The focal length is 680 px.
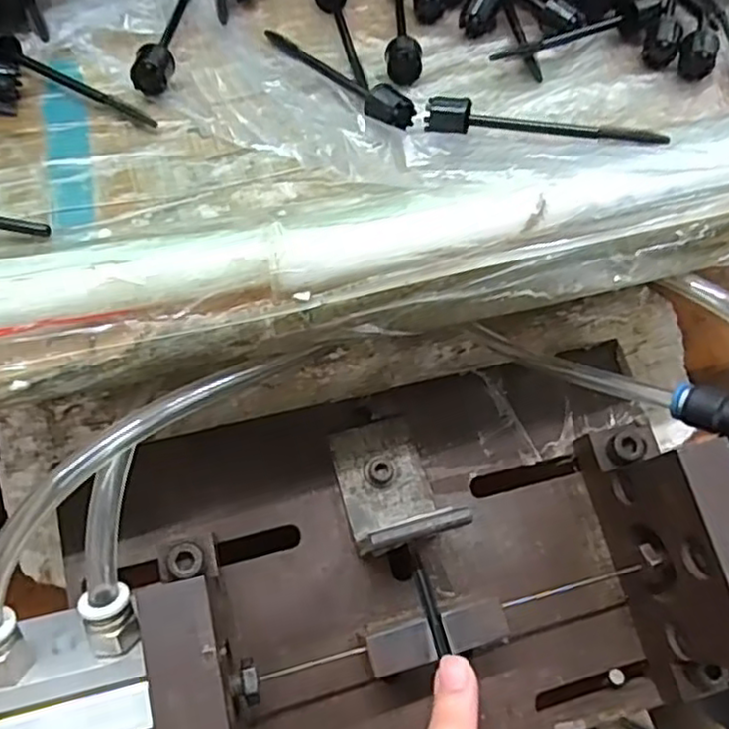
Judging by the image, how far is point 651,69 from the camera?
298 millimetres

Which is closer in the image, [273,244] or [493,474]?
[273,244]

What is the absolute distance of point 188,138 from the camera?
262 mm

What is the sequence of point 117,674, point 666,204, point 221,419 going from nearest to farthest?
1. point 117,674
2. point 666,204
3. point 221,419

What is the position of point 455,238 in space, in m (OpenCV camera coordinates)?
(0.029, -0.040, 0.217)

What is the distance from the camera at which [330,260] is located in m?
0.207

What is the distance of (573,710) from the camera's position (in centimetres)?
26.0

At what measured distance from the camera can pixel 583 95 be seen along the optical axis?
0.281m

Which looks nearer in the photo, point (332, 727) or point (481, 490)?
point (332, 727)

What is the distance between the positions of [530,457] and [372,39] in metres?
0.195

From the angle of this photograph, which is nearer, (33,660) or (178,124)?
(33,660)

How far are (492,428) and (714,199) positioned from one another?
0.398 feet

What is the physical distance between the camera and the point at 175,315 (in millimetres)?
201

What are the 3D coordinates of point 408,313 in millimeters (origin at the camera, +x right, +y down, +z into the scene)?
(15, -17, 224)

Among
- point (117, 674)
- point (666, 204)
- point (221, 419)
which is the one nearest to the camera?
point (117, 674)

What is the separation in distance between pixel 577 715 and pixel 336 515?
0.393 ft

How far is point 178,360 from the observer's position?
8.25 inches

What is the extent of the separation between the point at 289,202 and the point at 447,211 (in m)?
0.056

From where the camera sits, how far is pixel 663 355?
333mm

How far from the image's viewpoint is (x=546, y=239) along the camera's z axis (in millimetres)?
224

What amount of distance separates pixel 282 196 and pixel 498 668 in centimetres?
19.5

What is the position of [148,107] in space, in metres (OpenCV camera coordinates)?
(-0.086, -0.102, 0.269)

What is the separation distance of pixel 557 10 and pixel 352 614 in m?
0.271
